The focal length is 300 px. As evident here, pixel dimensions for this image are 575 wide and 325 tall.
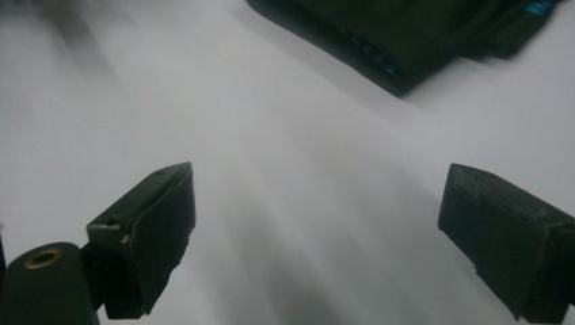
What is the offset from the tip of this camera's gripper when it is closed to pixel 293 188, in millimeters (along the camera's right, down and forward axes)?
(-5, 7, 39)

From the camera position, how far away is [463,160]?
147 millimetres

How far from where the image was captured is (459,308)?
0.372 feet

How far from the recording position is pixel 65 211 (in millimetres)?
159

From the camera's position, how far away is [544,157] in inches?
5.65

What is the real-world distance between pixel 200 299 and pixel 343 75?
15.0cm

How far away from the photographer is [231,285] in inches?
5.09

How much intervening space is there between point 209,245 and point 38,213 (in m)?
0.102

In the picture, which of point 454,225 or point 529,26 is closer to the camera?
point 454,225

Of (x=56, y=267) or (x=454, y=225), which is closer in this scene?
(x=56, y=267)

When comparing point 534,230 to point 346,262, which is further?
point 346,262

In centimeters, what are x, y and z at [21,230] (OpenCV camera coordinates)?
(-14.2, 3.7, 15.6)

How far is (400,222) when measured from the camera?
0.439 ft

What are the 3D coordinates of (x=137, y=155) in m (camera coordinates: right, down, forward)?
(-0.088, -0.004, 0.174)

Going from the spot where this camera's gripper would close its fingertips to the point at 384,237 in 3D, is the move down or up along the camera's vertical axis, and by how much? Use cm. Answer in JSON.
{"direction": "down", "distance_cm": 2.7}

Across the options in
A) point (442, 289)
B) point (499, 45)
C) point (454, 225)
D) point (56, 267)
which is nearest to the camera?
point (56, 267)

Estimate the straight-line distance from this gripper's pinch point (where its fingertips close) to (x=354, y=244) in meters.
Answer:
0.042

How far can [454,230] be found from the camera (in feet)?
0.287

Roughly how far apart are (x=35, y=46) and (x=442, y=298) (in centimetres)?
34.0

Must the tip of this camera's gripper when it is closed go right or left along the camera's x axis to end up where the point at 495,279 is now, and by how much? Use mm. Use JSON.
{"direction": "right", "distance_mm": 43}

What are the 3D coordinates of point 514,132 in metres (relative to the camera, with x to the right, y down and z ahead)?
(0.119, -0.016, 0.153)

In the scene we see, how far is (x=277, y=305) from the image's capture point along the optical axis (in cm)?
12.1

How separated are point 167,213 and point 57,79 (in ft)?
0.722

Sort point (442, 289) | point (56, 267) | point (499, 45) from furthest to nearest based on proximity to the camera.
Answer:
point (499, 45)
point (442, 289)
point (56, 267)

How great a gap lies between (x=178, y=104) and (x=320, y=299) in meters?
0.146

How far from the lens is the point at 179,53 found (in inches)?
8.70
